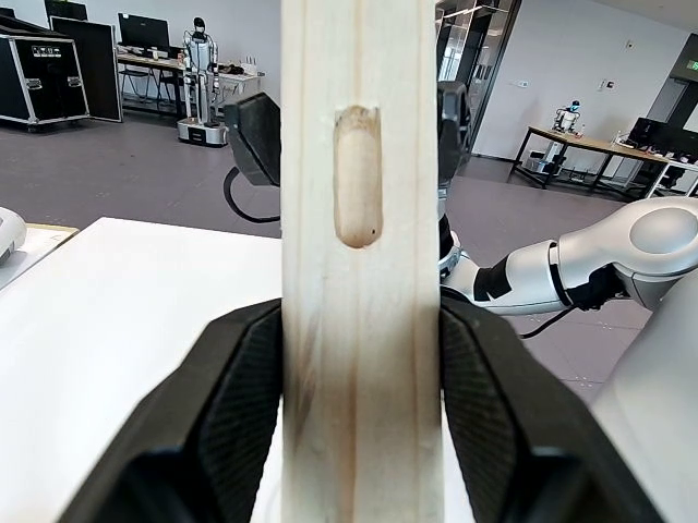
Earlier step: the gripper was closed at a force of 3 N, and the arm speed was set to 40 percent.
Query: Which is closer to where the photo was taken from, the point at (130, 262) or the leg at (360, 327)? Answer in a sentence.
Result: In the comparison between the point at (130, 262) and the leg at (360, 327), the closer to the camera is the leg at (360, 327).
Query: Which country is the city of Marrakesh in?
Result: Marrakesh is in Morocco.
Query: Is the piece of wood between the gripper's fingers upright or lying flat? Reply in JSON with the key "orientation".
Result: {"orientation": "upright"}
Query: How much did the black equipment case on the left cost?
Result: I can't tell what the case cost from a photo.
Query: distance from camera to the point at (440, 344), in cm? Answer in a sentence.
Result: Looking through the camera, the point at (440, 344) is about 8.3 cm away.
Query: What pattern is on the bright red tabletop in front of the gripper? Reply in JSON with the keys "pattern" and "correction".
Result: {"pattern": null, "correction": "The tabletop in front of the gripper is plain white, not bright red."}
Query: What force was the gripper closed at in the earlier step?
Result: 3 N
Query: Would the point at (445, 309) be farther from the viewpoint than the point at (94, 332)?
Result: No.
